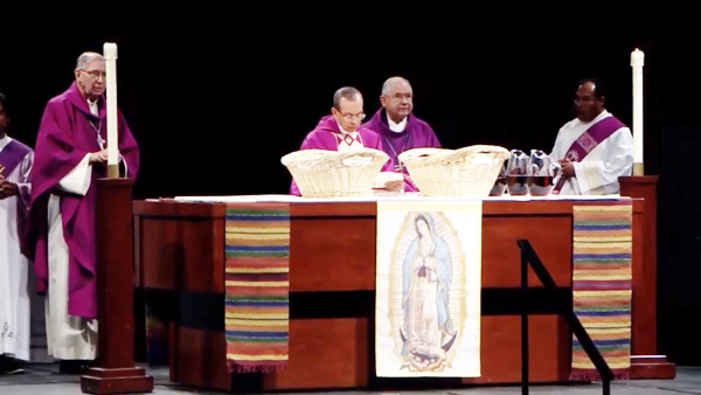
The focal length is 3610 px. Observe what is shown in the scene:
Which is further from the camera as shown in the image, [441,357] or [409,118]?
[409,118]

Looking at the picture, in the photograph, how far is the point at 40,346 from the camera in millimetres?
19031

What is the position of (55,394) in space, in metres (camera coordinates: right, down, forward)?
(-1.32, 0.88, 16.12)

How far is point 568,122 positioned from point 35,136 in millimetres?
3233

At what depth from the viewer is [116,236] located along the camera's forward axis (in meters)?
16.0

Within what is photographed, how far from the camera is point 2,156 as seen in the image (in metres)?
18.5

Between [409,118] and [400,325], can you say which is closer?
[400,325]

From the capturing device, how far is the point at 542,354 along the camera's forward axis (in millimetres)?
16516

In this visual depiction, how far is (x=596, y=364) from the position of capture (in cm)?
1281

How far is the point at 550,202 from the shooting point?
53.9ft

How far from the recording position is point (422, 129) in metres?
20.1

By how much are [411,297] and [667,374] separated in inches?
66.4

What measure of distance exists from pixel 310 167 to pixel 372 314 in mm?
744

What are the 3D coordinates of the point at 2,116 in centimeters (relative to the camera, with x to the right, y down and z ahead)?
(-177, -41, 1836)

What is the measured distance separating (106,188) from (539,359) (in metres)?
2.17

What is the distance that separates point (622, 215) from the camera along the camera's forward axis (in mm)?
16469

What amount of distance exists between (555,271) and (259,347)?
1.57 meters

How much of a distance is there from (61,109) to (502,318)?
2.65 m

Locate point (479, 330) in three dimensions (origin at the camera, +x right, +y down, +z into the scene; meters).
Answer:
(0.58, 0.60, 16.23)

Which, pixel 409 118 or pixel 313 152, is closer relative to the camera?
pixel 313 152

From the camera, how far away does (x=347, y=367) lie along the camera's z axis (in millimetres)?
16141
